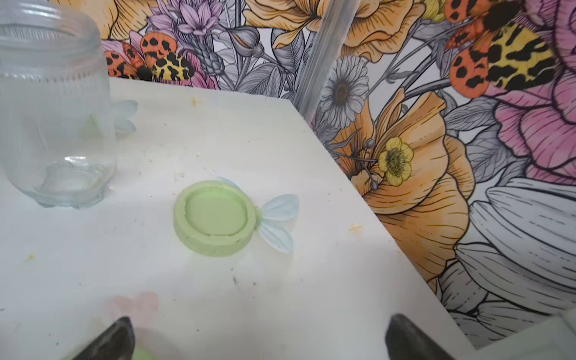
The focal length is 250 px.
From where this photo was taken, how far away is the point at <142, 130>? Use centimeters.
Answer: ~31.0 centimeters.
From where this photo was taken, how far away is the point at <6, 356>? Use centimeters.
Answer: ~13.0 centimeters.
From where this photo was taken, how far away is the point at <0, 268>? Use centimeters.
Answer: ~15.6 centimeters.
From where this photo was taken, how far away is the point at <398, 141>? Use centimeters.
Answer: ~38.8 centimeters.
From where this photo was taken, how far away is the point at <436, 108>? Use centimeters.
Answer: ~33.9 centimeters.
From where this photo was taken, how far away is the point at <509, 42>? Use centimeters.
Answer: ~27.8 centimeters.
